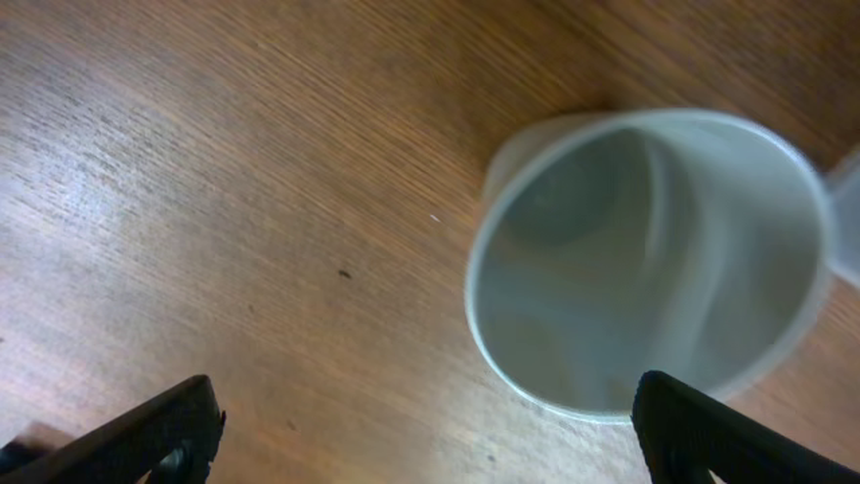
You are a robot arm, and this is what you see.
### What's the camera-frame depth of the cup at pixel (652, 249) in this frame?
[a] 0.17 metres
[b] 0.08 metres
a

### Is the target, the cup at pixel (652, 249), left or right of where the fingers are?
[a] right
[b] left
a

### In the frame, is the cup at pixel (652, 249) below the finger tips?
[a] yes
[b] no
b

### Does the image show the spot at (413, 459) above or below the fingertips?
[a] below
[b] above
a

